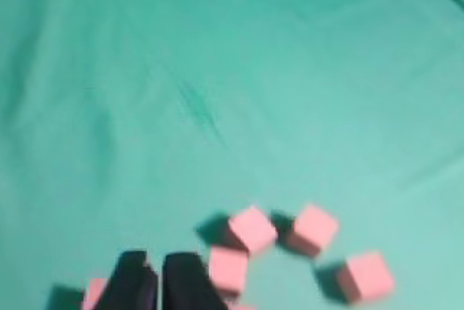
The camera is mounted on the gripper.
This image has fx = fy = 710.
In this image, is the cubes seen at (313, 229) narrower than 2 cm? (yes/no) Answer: no
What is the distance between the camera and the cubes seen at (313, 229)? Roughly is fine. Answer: 59 cm or so.
